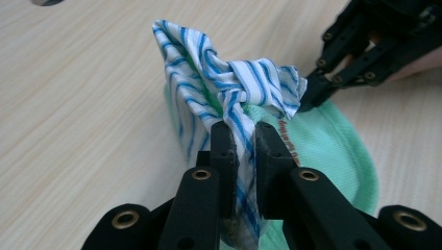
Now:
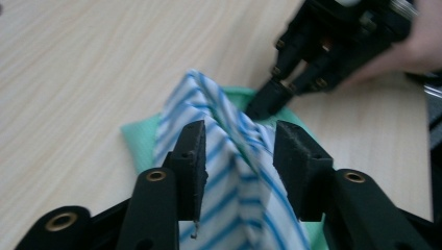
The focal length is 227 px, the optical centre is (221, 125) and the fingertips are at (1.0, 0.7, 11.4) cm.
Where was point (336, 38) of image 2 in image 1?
[389, 32]
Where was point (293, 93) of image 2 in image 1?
[338, 85]
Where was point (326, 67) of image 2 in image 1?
[376, 60]
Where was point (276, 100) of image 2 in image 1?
[320, 92]
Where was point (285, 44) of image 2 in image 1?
[332, 36]
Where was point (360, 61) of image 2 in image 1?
[414, 56]
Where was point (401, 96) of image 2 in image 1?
out of view
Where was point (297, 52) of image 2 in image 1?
[345, 45]
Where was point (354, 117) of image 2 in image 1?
[397, 111]
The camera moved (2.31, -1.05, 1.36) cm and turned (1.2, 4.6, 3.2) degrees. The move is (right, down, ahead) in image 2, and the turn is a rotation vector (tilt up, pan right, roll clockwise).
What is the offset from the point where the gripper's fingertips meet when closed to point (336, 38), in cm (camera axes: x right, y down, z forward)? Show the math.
Same point in image 1: (389, 32)
Lens distortion: small
Without the rotation = (389, 32) rotated by (-1.2, -4.6, -3.2) degrees = (356, 34)
Parallax in x = 356 - 336 = 20 px
Pixels from centre = 356 - 221 = 135 px
Depth = (focal length × move right - pixels from centre × move ahead) / parallax = (227 × 2.31 - 135 × 1.36) / 20 = (524.37 - 183.6) / 20 = 340.77 / 20 = 17.0 cm
Right of the camera = (x - centre x) × depth / focal length = (336 - 221) × 17.0 / 227 = 8.6 cm
Down from the camera = (y - centre y) × depth / focal length = (38 - 125) × 17.0 / 227 = -6.5 cm
From the fingertips = (right, down, depth) - fingertips = (8.6, -6.5, 17.0) - (1.0, 0.7, 11.4) = (7.6, -7.2, 5.6) cm
Between the fingers? no
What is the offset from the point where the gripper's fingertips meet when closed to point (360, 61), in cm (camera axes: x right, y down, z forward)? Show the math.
Same point in image 1: (414, 56)
Lens distortion: small
Without the rotation = (414, 56) rotated by (-1.2, -4.6, -3.2) degrees = (380, 56)
Parallax in x = 380 - 360 = 20 px
Pixels from centre = 380 - 221 = 159 px
Depth = (focal length × move right - pixels from centre × move ahead) / parallax = (227 × 2.31 - 159 × 1.36) / 20 = (524.37 - 216.24) / 20 = 308.13 / 20 = 15.4 cm
Right of the camera = (x - centre x) × depth / focal length = (360 - 221) × 15.4 / 227 = 9.4 cm
Down from the camera = (y - centre y) × depth / focal length = (61 - 125) × 15.4 / 227 = -4.3 cm
From the fingertips = (right, down, depth) - fingertips = (9.4, -4.3, 15.4) - (1.0, 0.7, 11.4) = (8.4, -5.0, 4.0) cm
Between the fingers? no
